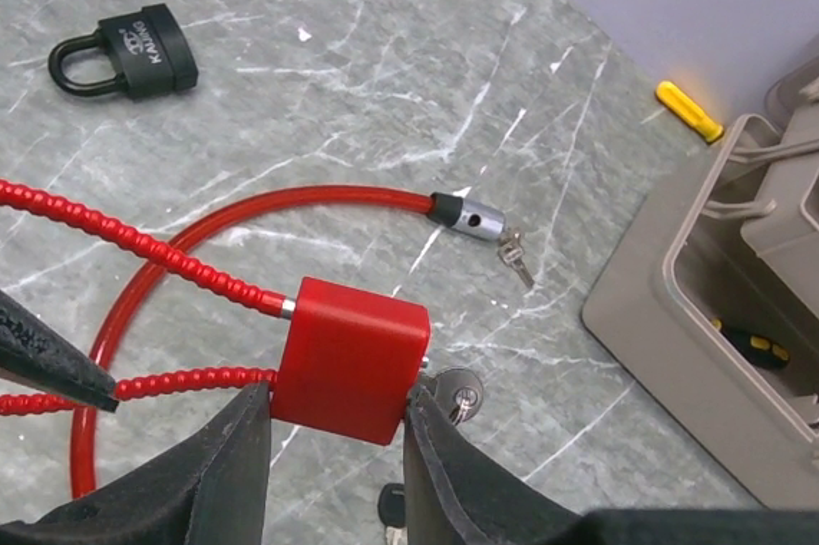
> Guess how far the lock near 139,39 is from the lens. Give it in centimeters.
Estimated at 40.6 cm.
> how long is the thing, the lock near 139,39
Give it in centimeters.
8.8 cm end to end.
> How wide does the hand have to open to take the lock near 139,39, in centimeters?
Approximately 5.2 cm.
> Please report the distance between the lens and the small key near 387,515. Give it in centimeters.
41.0 cm.
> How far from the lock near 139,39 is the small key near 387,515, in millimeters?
It's about 353 mm.
